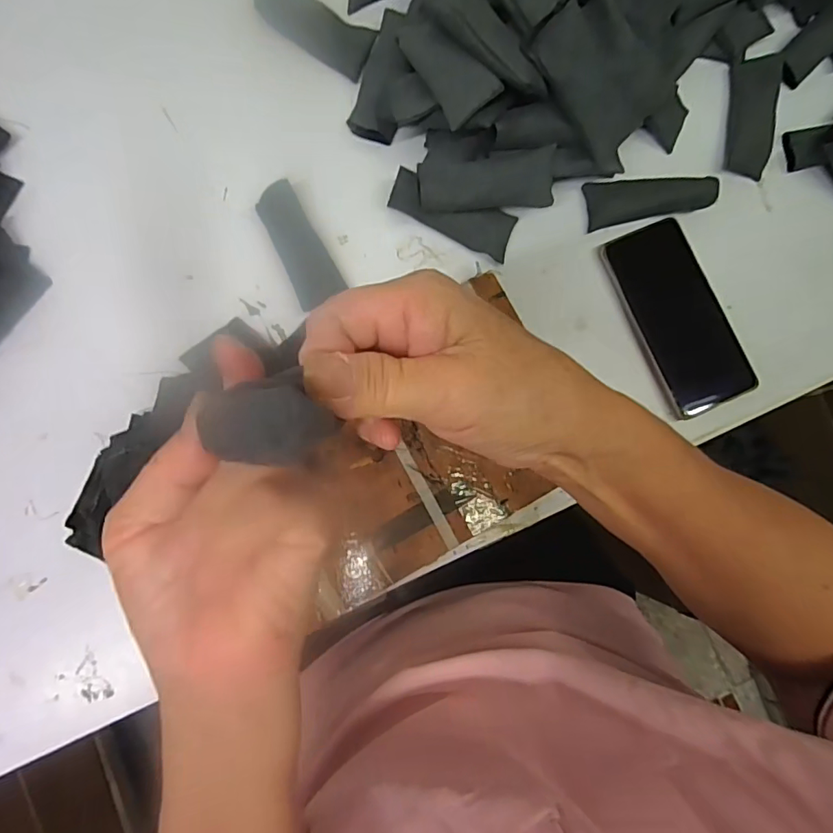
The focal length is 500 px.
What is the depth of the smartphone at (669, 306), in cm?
41.6
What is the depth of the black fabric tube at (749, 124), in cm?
43.6
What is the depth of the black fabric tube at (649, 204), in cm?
41.6
